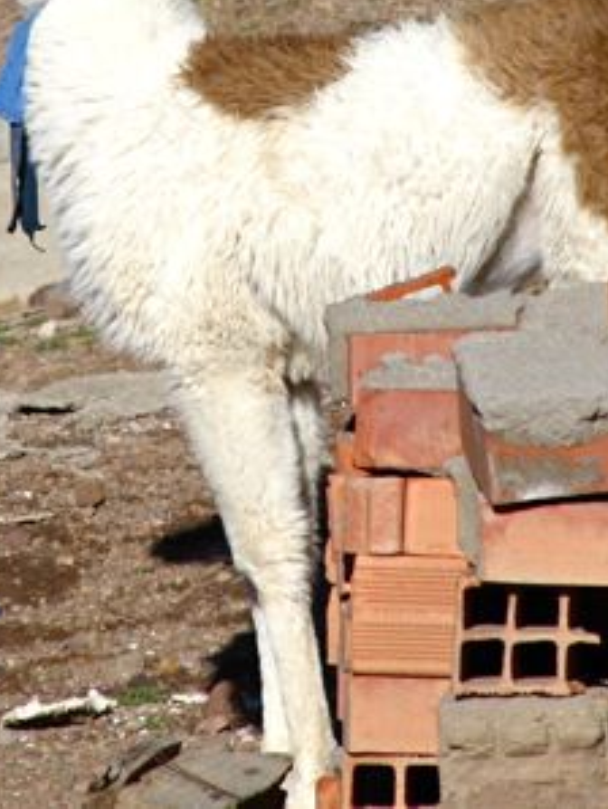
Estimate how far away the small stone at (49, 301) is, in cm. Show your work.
Edges: (27, 305), (77, 305)
Physical size ≈ 16.1 cm
Size in pixels = 77 − 27 = 50 px
Focal length ≈ 6070 px
Depth = focal length × physical size ÷ size in pixels = 6070 × 16.1 ÷ 50 = 1954.5 cm
